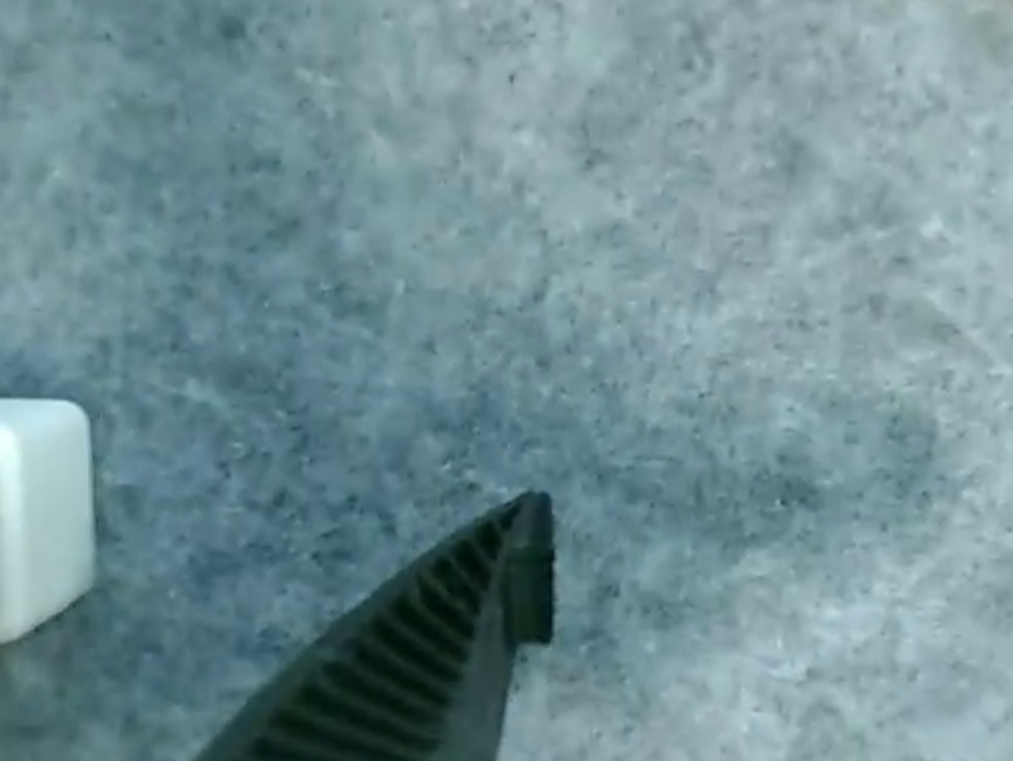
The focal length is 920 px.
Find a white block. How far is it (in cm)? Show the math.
Location: (15, 519)
Opposite edges: (23, 398), (23, 634)
Span in the image = 634 - 398 = 236 px
Real span ≈ 3.2 cm
Depth = focal length · real span / span in the image = 920 · 3.2 / 236 = 12.5 cm
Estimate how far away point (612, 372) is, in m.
0.144
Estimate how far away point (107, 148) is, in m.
0.149
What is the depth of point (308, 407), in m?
0.142
